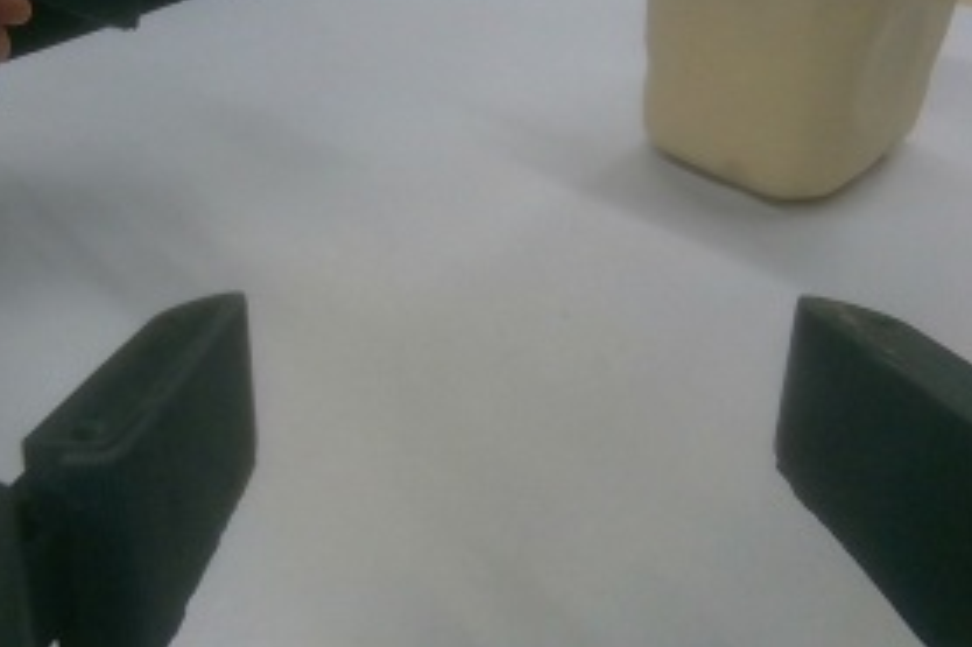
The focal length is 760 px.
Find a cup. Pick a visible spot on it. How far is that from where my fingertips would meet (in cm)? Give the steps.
Where the fingertips would meet: pixel (506, 331), depth ≈ 11.2 cm
Cup: pixel (802, 15), depth ≈ 22.7 cm
Forward = object depth − fingertip depth = 22.7 − 11.2 = 11.5 cm
Right of the fingertips ≈ 9.8 cm
Down from the fingertips ≈ -8.8 cm
Straight-line distance = √(forward² + right² + down²) = √(11.5² + 9.8² + (-8.8)²) = 17.5 cm
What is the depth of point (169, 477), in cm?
7.4
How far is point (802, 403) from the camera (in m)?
0.093
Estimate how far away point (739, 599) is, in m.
0.170
